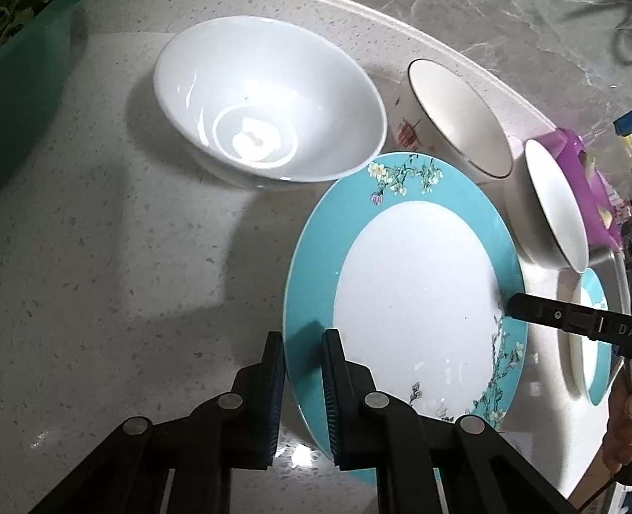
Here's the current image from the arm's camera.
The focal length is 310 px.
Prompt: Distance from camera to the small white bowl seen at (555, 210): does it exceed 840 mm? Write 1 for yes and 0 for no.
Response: 0

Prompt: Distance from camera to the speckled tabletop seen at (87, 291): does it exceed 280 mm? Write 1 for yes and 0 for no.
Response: 0

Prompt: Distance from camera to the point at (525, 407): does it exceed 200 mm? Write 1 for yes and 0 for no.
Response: 1

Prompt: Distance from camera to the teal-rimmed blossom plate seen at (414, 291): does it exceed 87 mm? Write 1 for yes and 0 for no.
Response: 1

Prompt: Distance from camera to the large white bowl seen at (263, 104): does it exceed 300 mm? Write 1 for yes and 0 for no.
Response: 0

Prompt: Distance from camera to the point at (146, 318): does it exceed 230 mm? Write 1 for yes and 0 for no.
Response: 0

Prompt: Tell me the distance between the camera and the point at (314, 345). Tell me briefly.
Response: Close to 143 mm.

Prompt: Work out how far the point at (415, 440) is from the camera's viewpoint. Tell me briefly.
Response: The depth is 63 mm.

